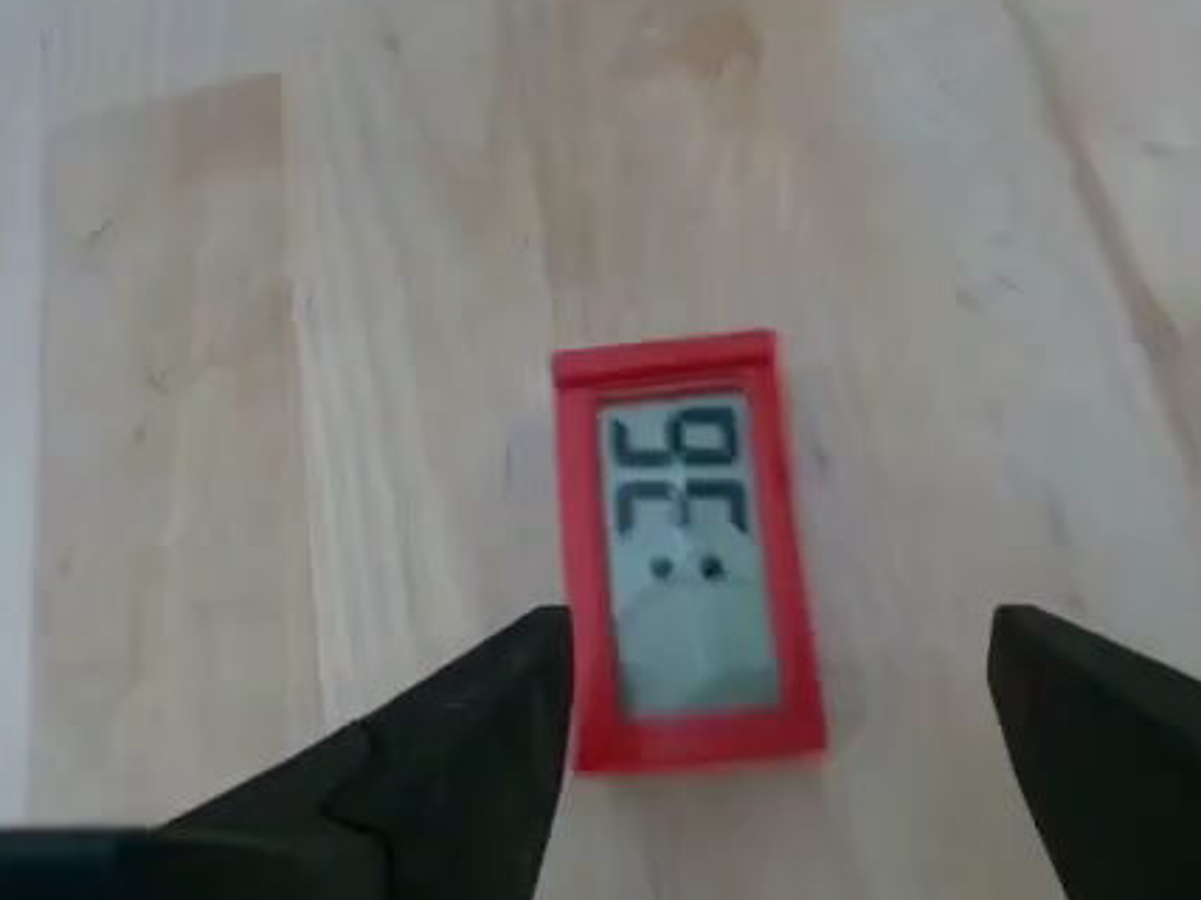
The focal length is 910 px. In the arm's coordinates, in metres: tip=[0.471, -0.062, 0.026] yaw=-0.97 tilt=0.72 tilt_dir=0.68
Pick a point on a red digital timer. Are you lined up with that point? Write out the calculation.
Red digital timer: pixel (696, 662)
Going straight down, the gripper lands at: (775, 667)
Offset right in the image: about -0.012 m
Offset up in the image: about 0.001 m
Image right, in the arm's axes = (cos(yaw), sin(yaw)) = (cos(-0.97), sin(-0.97)) = (0.565, -0.825)
Image up, in the arm's axes = (-sin(yaw), cos(yaw)) = (0.825, 0.565)
Move = offset right * image right + offset up * image up = -0.012 * (0.565, -0.825) + 0.001 * (0.825, 0.565) = (-0.006, 0.010) m
New position = tip + move = (0.471, -0.062) + (-0.006, 0.010) = (0.465, -0.052) m
Distance to move = sqrt((-0.006)^2 + 0.010^2) = 0.012 m
Lined up (within 0.02 m)? 0.012 < 0.02, so yes
